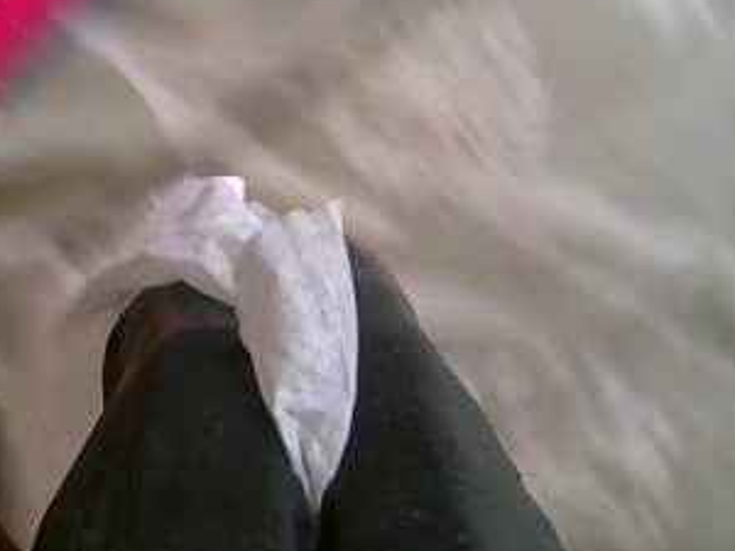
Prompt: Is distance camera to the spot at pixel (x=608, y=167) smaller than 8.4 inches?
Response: no

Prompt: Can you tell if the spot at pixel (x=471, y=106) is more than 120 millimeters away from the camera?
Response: yes

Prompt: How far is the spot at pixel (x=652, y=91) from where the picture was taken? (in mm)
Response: 298 millimeters

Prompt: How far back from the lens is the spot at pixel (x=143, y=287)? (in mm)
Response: 83 millimeters

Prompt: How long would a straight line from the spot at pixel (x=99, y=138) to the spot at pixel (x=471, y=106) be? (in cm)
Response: 10.4 centimeters

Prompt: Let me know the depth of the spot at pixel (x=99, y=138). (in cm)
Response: 24.6 centimeters

